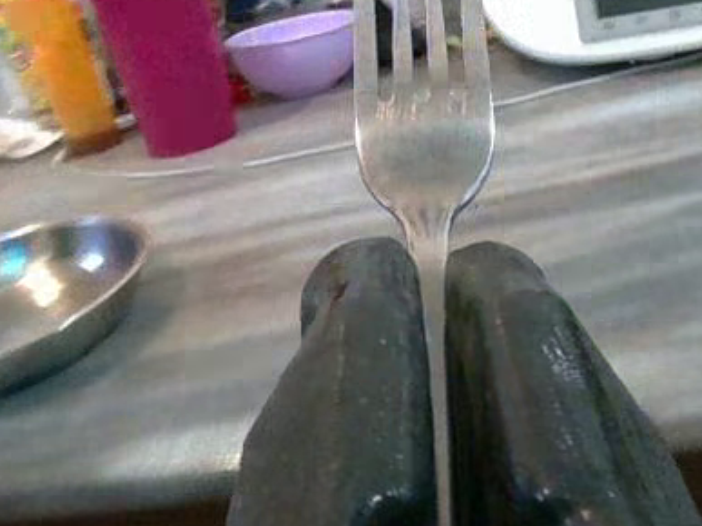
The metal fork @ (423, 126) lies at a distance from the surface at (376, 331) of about 6 centimetres.
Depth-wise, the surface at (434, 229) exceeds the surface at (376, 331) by 4 centimetres.
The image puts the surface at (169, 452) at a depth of 28 centimetres.
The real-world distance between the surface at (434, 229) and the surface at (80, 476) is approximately 23 centimetres.
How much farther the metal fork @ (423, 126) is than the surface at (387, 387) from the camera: 6 centimetres.
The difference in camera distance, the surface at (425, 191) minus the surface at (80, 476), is -17 centimetres.
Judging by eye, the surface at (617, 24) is 56 centimetres from the camera.
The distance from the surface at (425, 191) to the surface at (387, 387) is 6 centimetres.
